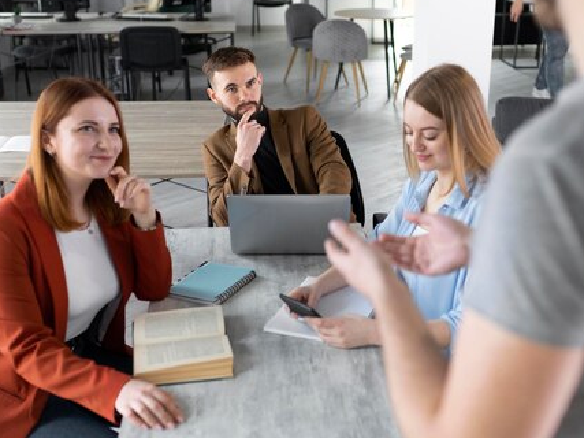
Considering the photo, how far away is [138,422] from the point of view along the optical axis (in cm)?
145

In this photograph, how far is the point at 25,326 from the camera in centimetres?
172

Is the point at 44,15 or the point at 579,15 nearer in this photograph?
the point at 579,15

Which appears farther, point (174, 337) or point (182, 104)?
point (182, 104)

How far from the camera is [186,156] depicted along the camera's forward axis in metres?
3.33

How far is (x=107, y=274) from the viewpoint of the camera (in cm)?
199

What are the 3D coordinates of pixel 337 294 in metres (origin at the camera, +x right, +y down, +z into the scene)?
(0.11, 0.19, 1.90)

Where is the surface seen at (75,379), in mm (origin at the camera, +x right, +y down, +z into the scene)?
(-462, 344, 1644)

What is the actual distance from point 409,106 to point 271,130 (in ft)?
3.14

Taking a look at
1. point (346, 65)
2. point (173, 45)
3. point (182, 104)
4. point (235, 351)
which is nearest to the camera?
point (235, 351)

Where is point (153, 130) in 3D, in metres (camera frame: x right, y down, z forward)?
(-0.68, -0.44, 3.74)

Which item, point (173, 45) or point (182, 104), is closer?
point (182, 104)

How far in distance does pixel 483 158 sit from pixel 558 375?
1.33 m

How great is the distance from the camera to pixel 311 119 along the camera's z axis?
2.91m

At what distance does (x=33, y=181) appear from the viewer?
1857 millimetres

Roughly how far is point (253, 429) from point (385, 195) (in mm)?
3619

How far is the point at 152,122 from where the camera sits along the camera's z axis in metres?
3.89

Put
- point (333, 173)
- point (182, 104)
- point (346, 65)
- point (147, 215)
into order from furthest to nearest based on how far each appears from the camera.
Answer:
point (346, 65), point (182, 104), point (333, 173), point (147, 215)

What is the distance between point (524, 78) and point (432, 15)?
3918 mm

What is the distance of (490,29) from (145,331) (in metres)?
3.99

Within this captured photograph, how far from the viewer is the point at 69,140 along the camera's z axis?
1.88 m

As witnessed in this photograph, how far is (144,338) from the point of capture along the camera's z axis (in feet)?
5.52

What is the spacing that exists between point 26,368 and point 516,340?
1343 millimetres
